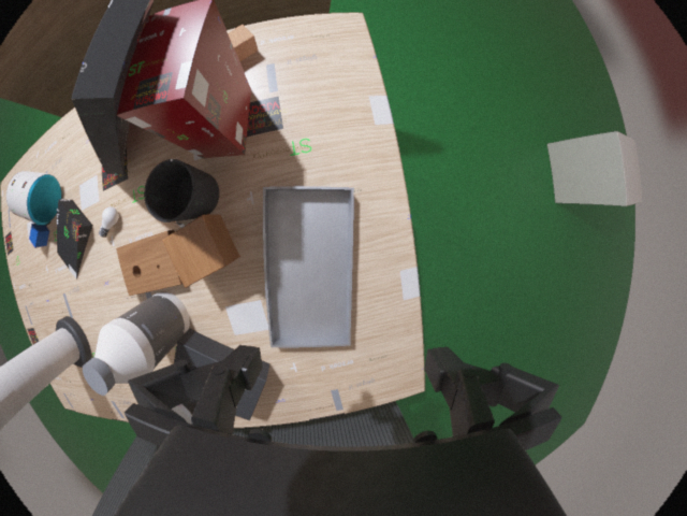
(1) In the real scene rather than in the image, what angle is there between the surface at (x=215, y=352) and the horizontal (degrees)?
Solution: 90
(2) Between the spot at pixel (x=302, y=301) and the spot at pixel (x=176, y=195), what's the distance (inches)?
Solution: 7
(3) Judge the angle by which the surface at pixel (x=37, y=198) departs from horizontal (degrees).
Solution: 90
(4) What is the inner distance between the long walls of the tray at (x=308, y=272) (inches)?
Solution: 3
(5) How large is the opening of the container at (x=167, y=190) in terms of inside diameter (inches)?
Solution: 2
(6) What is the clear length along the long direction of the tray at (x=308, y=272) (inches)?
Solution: 7
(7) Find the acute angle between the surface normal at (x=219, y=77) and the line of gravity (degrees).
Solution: 90
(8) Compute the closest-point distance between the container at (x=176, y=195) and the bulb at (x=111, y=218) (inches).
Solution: 4
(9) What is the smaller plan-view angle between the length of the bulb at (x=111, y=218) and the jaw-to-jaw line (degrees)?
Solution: 50
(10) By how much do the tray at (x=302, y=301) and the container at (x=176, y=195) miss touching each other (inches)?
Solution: 2
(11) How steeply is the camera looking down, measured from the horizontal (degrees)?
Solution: 77
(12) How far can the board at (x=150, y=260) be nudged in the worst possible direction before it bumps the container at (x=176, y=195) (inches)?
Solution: 1
